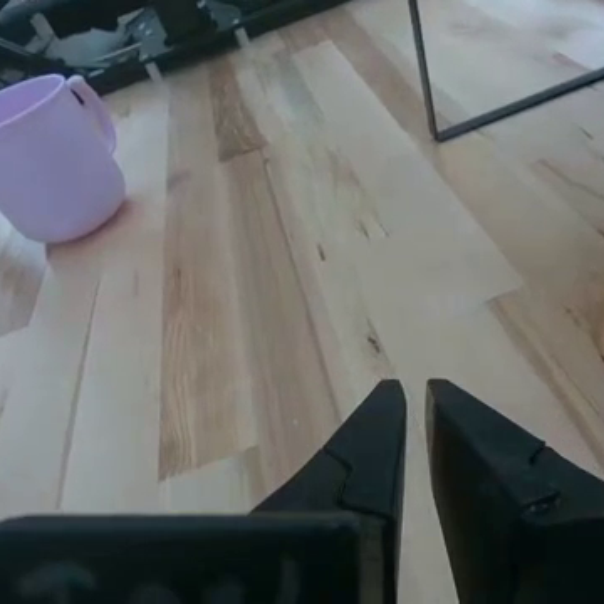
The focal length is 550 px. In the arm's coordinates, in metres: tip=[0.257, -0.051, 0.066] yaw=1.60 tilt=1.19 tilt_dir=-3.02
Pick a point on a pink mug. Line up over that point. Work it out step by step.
Pink mug: pixel (29, 141)
Where the gripper would land: (458, 565)
Gap right in the picture ≈ -0.226 m
Gap up in the picture ≈ 0.246 m
Picture right, in the arm's axes = (cos(yaw), sin(yaw)) = (cos(1.60), sin(1.60)) = (-0.029, 1.000)
Picture up, in the arm's axes = (-sin(yaw), cos(yaw)) = (-1.000, -0.029)
Move = gap right * picture right + gap up * picture up = -0.226 * (-0.029, 1.000) + 0.246 * (-1.000, -0.029) = (-0.239, -0.233) m
New position = tip + move = (0.257, -0.051) + (-0.239, -0.233) = (0.018, -0.284) m
Distance to move = sqrt((-0.239)^2 + (-0.233)^2) = 0.334 m
Already lined up (within 0.02 m)? 0.334 >= 0.02, so no
